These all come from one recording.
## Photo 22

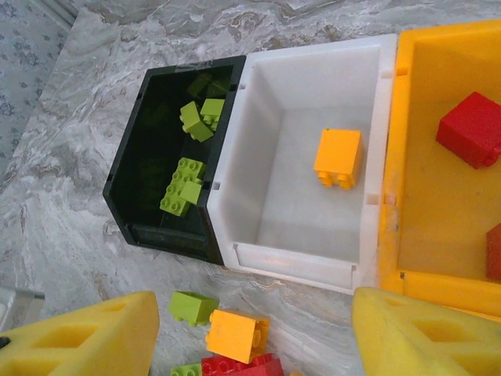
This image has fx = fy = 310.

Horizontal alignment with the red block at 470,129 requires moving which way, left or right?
Right.
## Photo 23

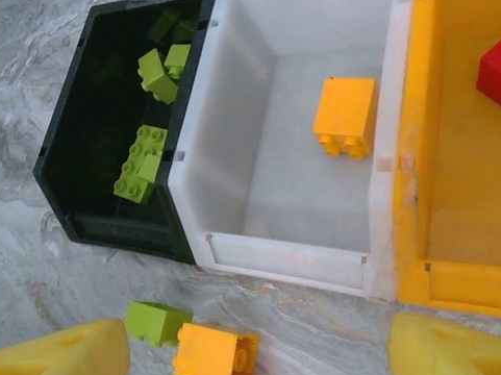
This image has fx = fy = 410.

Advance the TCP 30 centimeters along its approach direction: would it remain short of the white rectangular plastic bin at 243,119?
No.
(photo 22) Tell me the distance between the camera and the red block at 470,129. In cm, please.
21.2 centimeters.
